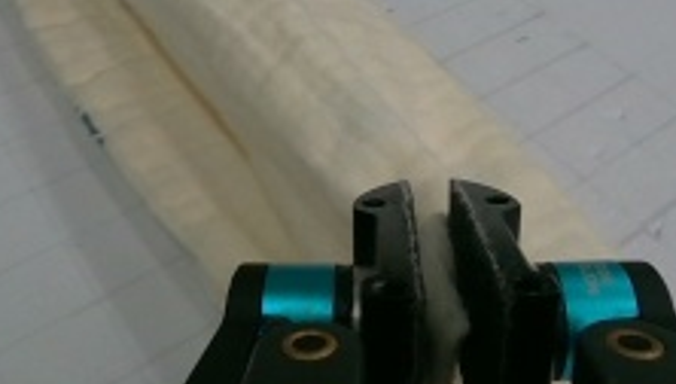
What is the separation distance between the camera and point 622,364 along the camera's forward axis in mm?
65

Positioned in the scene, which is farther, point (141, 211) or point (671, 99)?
point (671, 99)

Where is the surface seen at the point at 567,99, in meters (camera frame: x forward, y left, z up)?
(0.196, -0.069, 0.028)

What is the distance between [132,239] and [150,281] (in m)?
0.013

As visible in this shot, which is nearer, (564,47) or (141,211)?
(141,211)

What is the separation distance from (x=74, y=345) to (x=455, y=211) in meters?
0.088

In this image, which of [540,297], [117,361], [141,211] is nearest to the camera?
[540,297]

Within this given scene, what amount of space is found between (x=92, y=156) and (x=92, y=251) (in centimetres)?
3.1

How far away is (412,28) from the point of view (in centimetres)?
21.5

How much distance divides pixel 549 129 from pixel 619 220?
35mm

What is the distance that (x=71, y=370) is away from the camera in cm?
13.4

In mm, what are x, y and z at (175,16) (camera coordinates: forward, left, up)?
(165, 40, 43)

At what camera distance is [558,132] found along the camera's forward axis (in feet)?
0.611

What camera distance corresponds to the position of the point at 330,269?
0.083 meters

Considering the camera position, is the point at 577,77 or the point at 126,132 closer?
the point at 126,132

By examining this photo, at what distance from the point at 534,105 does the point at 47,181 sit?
0.442 feet

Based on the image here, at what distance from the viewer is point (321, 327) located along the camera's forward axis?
68 mm

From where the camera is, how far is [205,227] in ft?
0.485

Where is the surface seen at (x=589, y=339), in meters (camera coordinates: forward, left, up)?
(0.069, -0.027, -0.016)

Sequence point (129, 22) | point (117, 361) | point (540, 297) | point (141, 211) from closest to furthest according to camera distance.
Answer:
1. point (540, 297)
2. point (117, 361)
3. point (141, 211)
4. point (129, 22)

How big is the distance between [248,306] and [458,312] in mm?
29

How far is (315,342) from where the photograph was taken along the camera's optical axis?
6.8 cm

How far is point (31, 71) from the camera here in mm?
194
